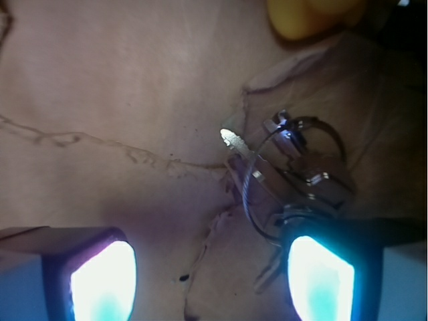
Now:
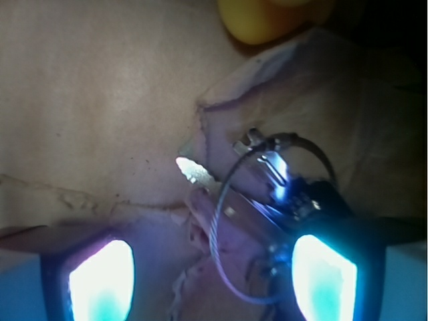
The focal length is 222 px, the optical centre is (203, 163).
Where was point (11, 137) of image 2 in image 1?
[89, 104]
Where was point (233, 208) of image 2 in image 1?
[260, 171]
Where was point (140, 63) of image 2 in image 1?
[197, 49]
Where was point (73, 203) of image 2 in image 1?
[137, 158]
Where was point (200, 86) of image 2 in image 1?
[243, 71]
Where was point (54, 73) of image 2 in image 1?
[126, 53]
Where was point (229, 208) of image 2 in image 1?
[257, 172]
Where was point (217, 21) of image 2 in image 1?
[263, 16]
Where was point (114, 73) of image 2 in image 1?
[175, 57]
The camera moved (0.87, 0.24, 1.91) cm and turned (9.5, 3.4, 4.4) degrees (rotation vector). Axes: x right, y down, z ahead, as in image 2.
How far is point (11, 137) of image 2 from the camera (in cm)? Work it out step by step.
Same point in image 1: (89, 104)
Lens distortion: too large to triangulate
Depth by eye: about 6.0 cm
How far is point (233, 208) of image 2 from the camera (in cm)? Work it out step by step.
Same point in image 1: (260, 171)
Lens distortion: small
Without the rotation = (260, 171) rotated by (-9.5, -3.4, -4.4) degrees = (249, 204)
Parallax in x = 249 - 233 = 16 px
Pixels from centre = 249 - 203 = 46 px
Depth = (focal length * move right - pixels from centre * move ahead) / parallax = (222 * 0.87 - 46 * 1.91) / 16 = (193.14 - 87.86) / 16 = 105.28 / 16 = 6.6 cm
